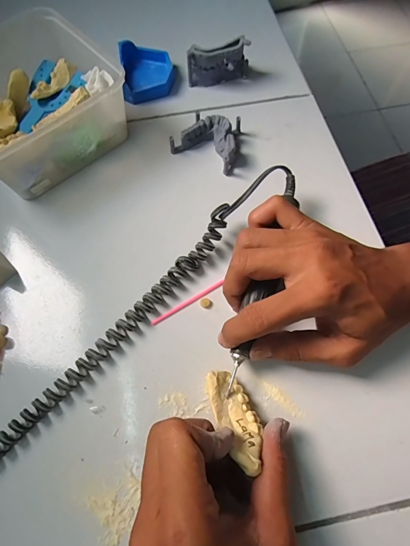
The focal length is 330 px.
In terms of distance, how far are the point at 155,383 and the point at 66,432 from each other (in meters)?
0.075

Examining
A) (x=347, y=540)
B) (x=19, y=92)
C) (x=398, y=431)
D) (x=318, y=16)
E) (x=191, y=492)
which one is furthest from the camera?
(x=318, y=16)

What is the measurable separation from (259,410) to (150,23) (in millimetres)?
785

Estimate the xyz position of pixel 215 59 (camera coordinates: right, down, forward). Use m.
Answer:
(0.012, -0.241, 0.368)

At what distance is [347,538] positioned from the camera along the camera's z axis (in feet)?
0.720

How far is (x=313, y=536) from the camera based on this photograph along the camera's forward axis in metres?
0.220

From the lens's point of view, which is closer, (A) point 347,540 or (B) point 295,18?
(A) point 347,540

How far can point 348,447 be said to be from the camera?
24.2 cm

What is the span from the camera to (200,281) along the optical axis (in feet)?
0.969

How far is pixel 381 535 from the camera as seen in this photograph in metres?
0.219

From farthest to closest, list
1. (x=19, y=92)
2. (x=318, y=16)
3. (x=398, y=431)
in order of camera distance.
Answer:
1. (x=318, y=16)
2. (x=19, y=92)
3. (x=398, y=431)

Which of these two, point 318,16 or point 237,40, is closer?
point 237,40

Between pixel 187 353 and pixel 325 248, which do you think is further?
pixel 187 353

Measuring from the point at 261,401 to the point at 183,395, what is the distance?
6.1 centimetres

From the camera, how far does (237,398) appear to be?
24.2 centimetres

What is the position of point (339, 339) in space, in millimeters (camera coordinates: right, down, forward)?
(97, 48, 235)

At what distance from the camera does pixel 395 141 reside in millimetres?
1398

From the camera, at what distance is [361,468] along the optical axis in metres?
0.236

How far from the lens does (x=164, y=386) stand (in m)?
0.261

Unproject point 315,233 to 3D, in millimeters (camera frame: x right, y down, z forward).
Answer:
(82, -29, 241)

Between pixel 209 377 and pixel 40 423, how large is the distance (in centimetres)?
13.6

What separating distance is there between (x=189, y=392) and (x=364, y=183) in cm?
122.9

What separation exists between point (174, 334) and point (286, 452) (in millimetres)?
124
